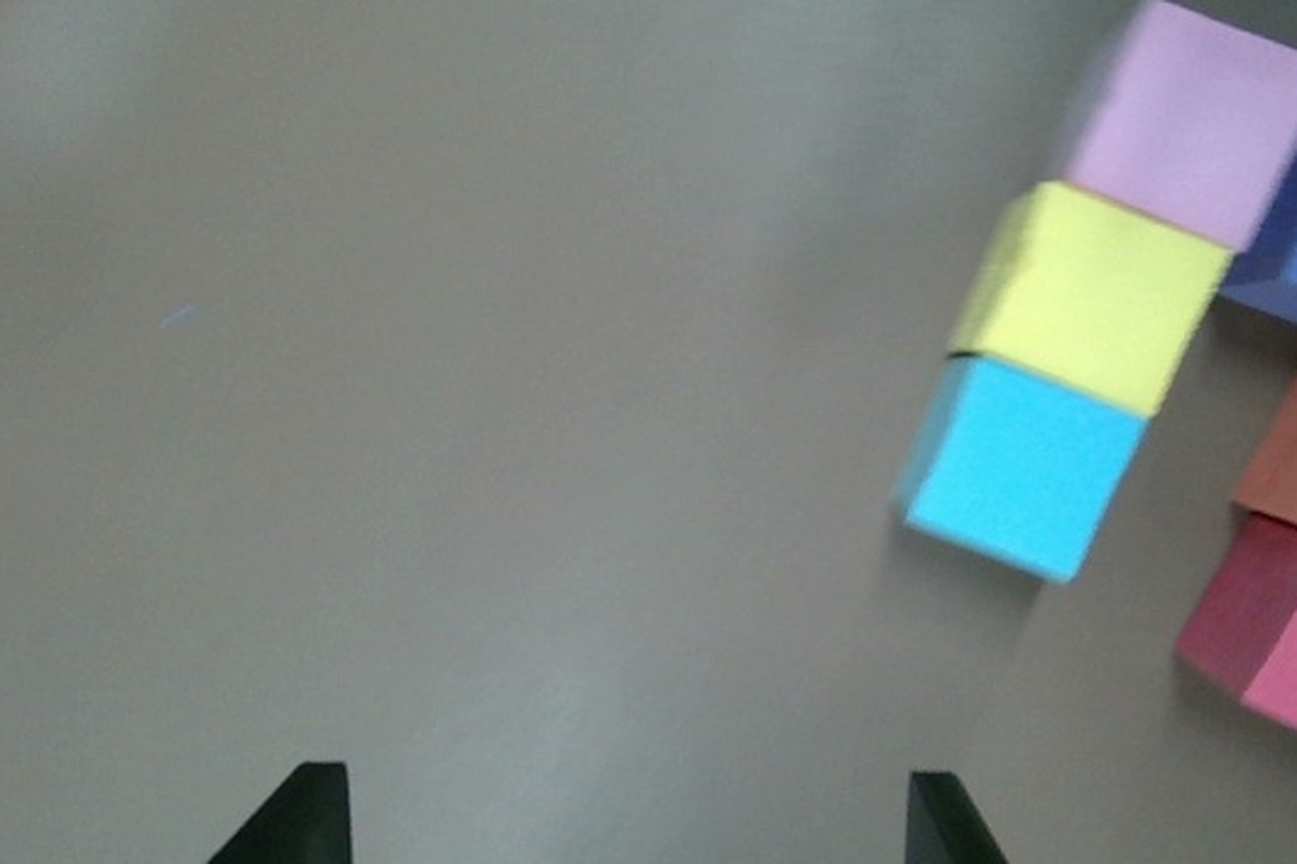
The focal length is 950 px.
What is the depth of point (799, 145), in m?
0.367
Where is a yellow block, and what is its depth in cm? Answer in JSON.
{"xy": [1092, 292], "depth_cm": 30.6}
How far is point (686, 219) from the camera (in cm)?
37.6
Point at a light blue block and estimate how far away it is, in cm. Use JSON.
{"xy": [1016, 463], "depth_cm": 31.3}
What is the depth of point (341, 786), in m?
0.147
